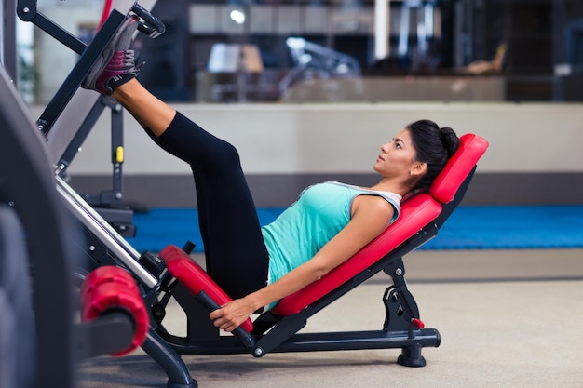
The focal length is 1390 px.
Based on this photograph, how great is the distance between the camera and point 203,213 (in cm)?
379

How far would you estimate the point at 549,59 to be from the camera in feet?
51.0

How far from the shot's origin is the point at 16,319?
64.4 inches

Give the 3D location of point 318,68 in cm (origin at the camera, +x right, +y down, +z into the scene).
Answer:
(28, -126, 1397)

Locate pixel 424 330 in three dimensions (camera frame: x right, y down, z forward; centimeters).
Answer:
(40, 41, 414)

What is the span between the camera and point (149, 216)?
9.17 m

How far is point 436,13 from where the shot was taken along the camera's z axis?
15.5 m

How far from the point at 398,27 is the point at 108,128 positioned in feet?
21.5

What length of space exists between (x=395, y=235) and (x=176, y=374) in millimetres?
708

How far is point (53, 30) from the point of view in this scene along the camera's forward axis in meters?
3.95

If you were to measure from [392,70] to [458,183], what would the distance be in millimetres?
8884

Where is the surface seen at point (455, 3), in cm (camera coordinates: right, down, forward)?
(184, -213, 1552)

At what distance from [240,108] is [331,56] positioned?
4717mm

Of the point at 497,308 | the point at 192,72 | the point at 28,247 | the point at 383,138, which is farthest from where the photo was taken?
the point at 192,72

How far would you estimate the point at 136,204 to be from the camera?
9.54 meters

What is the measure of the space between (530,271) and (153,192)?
3.82 metres

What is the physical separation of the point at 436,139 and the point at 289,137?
609cm

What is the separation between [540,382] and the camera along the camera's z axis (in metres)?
3.89

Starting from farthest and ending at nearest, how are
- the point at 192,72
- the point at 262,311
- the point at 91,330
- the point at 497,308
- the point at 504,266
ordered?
the point at 192,72 > the point at 504,266 > the point at 497,308 > the point at 262,311 > the point at 91,330

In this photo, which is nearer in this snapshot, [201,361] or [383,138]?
[201,361]

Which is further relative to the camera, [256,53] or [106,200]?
[256,53]

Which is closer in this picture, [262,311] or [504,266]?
[262,311]

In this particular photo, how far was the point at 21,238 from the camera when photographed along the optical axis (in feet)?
5.53
